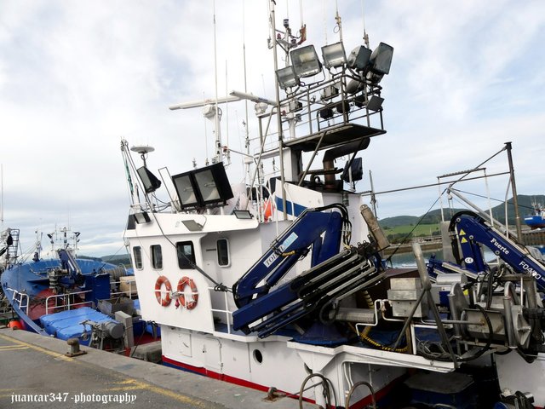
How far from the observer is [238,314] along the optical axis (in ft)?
21.5

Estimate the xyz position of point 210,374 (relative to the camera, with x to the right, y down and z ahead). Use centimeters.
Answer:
(-129, 355, 807)

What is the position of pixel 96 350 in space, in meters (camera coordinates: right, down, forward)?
(-3.66, 3.04, 8.05)

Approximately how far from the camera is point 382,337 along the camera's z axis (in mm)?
5973

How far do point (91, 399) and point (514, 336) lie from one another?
5.67m

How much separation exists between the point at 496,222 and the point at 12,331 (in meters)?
12.4

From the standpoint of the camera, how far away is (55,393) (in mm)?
5820

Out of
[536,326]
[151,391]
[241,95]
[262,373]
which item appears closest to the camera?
[536,326]

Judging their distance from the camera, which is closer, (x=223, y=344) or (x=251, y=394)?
(x=251, y=394)

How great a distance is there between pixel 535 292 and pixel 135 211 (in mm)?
7992

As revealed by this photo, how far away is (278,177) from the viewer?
8.27 metres

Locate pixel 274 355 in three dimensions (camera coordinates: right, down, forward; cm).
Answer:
(4, 273, 698)

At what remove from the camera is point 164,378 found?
612 cm

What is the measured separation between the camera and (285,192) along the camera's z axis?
772cm

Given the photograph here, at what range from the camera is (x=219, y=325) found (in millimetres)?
8156

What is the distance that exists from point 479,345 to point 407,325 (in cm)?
83

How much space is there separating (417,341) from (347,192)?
3767 millimetres

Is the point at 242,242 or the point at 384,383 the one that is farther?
the point at 242,242

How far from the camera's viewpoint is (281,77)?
784 cm

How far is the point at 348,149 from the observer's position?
8664 mm

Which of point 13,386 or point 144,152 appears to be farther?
point 144,152

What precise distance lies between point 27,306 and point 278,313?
12064 millimetres

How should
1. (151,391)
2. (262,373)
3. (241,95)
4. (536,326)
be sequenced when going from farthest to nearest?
1. (241,95)
2. (262,373)
3. (151,391)
4. (536,326)
